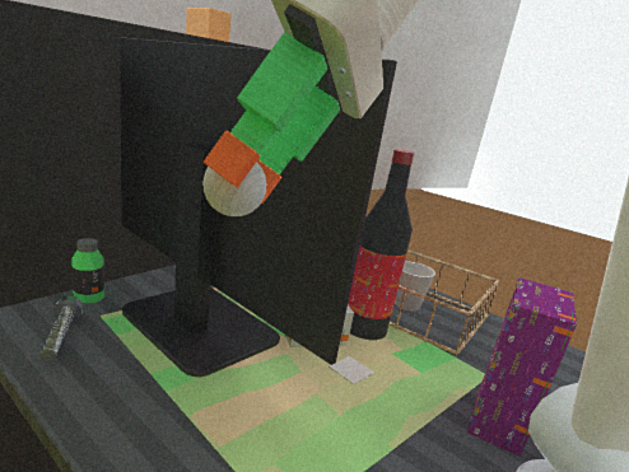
<question>does the bolt at (65, 313) sit closer to the lens than the box at (522, 363) does
Return a boolean.</question>
<answer>false</answer>
<question>Figure out the depth difference between the cup at (414, 284) and the closer point at (206, 138)
Give it in cm.</question>
<answer>23.4</answer>
<question>What distance is the ball at (233, 195) from the camera at in cm?</question>
<answer>28.4</answer>
